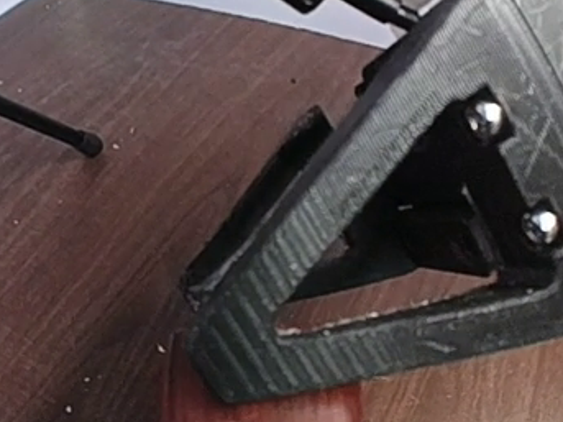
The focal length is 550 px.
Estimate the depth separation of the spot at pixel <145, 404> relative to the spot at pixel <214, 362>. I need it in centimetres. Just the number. 20.5
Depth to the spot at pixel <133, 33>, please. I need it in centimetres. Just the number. 57.7
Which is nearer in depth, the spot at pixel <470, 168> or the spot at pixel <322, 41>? spot at pixel <470, 168>
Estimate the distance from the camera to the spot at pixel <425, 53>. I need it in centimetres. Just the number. 8.5
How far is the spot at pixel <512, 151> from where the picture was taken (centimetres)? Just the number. 8.6
